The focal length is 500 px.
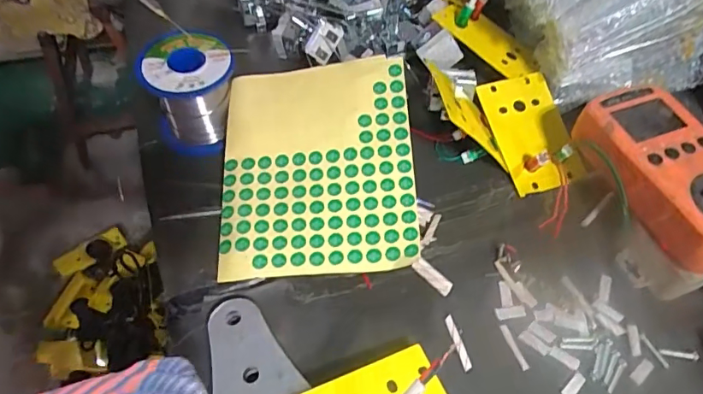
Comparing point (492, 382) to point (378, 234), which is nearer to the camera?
point (492, 382)

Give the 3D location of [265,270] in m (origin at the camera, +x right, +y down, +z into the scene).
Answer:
(-0.054, 0.047, 0.317)

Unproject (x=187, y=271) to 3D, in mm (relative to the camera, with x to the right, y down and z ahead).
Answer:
(-106, 48, 326)

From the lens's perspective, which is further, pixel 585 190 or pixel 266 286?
pixel 585 190

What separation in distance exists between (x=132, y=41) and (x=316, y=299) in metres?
1.10

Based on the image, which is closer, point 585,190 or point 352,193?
point 352,193

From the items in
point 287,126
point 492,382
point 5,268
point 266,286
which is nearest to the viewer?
point 492,382

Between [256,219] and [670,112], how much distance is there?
290mm

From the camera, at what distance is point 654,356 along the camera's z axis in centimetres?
29.9

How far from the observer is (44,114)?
1.56m

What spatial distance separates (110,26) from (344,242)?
1.12m

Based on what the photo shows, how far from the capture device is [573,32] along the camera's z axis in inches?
14.15

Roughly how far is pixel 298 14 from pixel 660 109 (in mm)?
287

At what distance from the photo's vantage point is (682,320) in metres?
0.31

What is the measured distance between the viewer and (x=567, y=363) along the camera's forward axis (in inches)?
11.66

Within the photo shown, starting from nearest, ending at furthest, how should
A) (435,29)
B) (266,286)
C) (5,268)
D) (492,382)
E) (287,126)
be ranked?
(492,382), (266,286), (287,126), (435,29), (5,268)

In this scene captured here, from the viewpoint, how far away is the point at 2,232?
4.066 feet

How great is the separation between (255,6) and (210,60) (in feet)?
0.43

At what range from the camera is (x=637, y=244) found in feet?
1.06

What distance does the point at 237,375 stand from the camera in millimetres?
275

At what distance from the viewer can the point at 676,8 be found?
352 mm

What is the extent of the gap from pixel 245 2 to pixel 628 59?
331 mm

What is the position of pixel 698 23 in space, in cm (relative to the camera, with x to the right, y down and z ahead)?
(26.8, -13.4, 37.3)
